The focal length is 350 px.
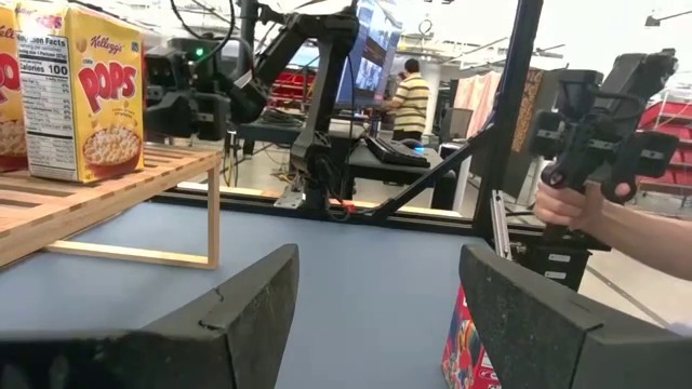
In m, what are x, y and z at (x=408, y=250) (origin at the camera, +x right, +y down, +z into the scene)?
(0.107, 0.095, 0.637)

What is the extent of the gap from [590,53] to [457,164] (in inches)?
166.64

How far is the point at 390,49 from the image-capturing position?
1.42 metres

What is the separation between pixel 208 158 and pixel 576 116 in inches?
17.49

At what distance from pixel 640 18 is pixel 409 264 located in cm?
464.7

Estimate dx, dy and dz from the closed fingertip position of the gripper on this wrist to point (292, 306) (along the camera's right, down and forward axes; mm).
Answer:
(-26, 11, -13)

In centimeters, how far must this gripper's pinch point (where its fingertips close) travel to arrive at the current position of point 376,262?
47.3

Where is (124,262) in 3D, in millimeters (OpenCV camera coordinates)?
(-314, 90, 486)

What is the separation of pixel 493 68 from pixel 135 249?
15.388 ft

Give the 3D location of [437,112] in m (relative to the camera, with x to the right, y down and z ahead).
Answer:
(1.137, -1.096, 4.512)

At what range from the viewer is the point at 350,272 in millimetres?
532

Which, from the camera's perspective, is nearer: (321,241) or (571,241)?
(321,241)

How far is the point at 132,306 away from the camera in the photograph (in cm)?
39.4

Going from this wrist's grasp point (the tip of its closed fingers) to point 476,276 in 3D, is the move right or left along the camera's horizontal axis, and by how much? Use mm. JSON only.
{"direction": "right", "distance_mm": 24}

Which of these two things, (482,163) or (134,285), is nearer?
(134,285)

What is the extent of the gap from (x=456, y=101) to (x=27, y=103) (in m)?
4.65

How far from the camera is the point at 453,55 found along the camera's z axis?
13.826 feet

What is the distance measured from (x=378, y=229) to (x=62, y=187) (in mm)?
547

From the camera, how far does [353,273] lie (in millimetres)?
529

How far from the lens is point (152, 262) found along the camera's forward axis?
49.2 centimetres

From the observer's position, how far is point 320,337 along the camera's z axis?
0.38 m

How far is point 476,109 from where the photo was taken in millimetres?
4334

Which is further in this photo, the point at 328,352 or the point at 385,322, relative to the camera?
the point at 385,322

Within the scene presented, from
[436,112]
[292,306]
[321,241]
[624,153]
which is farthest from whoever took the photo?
[436,112]

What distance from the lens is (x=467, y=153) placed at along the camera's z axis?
692 mm

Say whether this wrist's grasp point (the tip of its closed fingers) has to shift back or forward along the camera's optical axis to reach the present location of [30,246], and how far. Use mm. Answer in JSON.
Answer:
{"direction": "forward", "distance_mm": 83}

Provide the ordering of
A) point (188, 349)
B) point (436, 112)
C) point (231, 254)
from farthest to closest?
point (436, 112)
point (231, 254)
point (188, 349)
